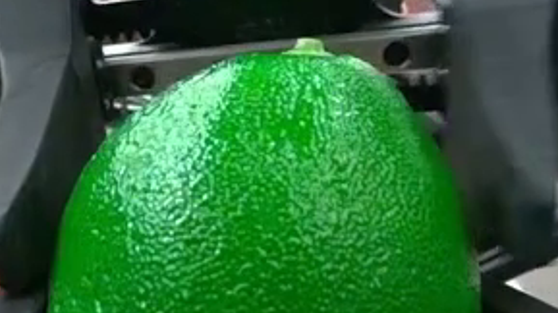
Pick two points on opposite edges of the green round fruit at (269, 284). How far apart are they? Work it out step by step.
Actual size ~ 5.6 cm
Opposite edges: (53, 284), (475, 284)
Apparent size = 475 - 53 = 422 px
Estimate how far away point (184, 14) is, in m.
0.159
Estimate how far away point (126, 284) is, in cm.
7.5
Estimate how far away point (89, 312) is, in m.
0.077
